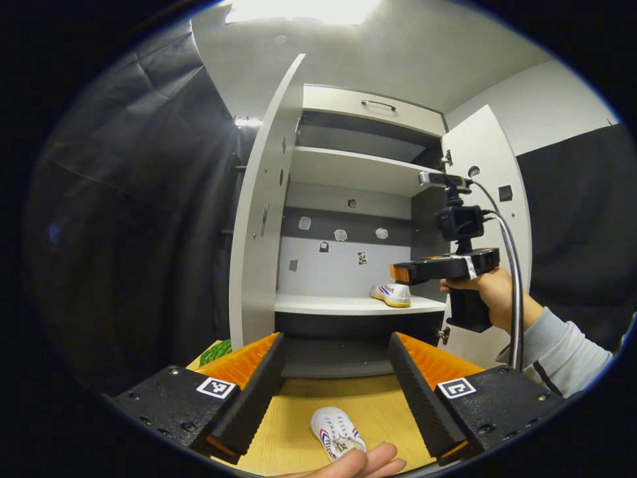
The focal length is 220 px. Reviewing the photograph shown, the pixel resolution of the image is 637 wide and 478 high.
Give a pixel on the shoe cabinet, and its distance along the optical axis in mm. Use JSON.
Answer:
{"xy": [365, 106], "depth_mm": 516}

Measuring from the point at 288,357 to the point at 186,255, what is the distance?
0.610 m

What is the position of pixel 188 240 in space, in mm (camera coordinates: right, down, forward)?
(-555, 6, 777)

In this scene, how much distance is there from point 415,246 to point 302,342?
549mm

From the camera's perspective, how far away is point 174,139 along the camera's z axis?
1.790 feet

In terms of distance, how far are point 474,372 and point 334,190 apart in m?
0.741

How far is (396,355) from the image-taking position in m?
0.118

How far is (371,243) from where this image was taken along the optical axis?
747 millimetres

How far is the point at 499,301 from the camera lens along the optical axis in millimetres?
145

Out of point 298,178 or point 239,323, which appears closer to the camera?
point 239,323

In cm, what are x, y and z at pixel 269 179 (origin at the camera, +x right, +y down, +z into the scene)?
(-7.1, -9.4, 28.2)

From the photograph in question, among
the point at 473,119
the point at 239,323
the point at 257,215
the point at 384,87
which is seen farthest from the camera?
the point at 384,87

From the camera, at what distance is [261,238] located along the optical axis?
0.282 m

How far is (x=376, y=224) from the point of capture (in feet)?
2.475

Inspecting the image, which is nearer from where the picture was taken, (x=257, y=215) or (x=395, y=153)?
(x=257, y=215)

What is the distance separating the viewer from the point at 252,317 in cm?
24.4

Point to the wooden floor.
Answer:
(371,405)

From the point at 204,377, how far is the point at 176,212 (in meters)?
0.809

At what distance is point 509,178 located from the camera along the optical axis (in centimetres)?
28.7
